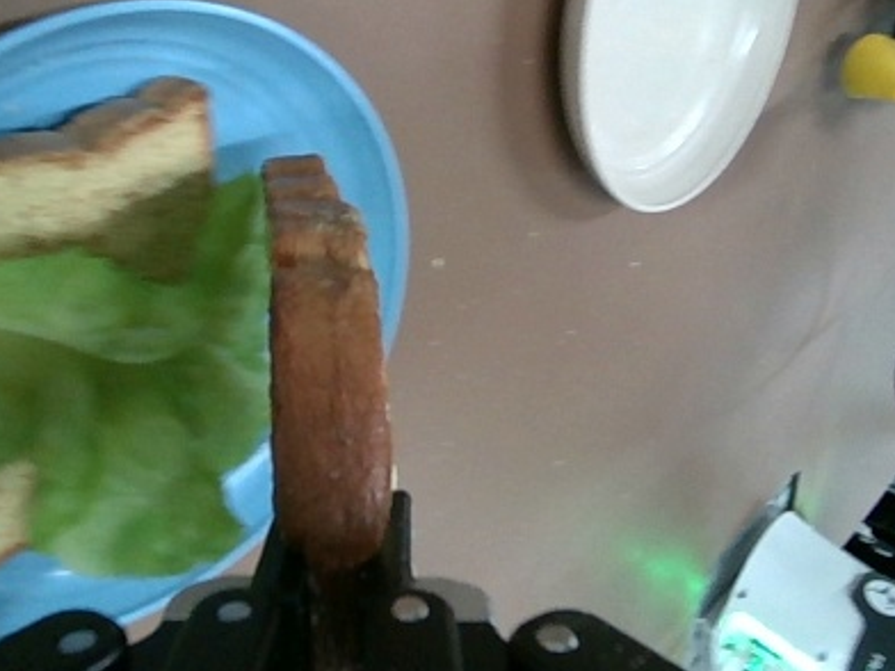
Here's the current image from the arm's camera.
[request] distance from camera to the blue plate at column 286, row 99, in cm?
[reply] About 29.3 centimetres.
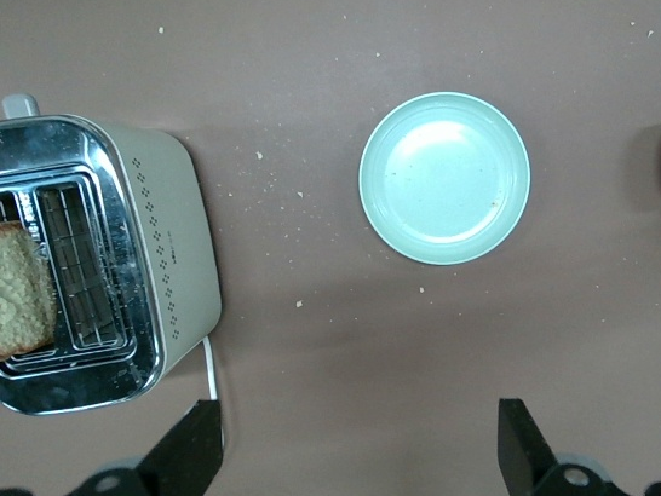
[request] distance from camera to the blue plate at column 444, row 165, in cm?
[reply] About 56.1 centimetres.
